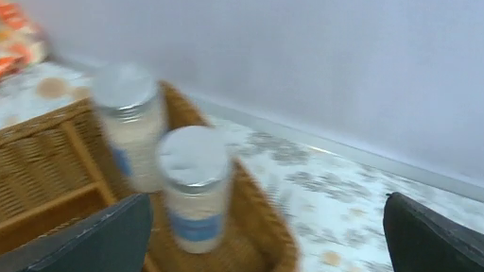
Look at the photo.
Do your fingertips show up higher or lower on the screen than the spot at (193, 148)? In the picture, the fingertips appear lower than the spot at (193, 148).
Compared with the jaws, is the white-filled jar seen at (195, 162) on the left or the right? Easy: left.
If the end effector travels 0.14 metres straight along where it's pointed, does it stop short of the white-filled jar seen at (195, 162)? No.
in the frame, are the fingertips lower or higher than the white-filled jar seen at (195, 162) The fingertips are lower in the frame.
